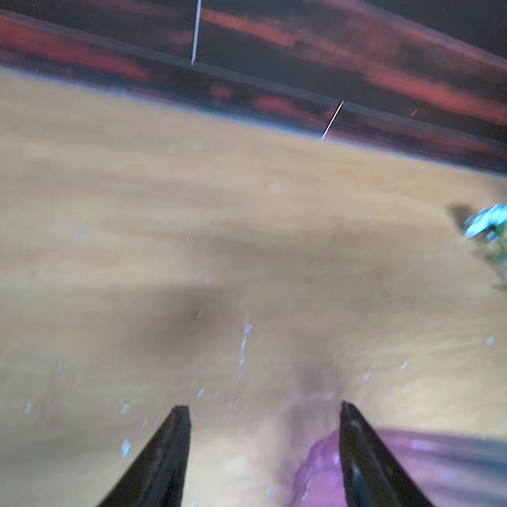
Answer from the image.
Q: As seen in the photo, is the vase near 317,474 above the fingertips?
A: no
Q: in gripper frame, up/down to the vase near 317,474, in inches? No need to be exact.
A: 5 inches down
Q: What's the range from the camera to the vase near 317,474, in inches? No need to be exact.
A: 8 inches
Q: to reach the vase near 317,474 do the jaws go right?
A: yes
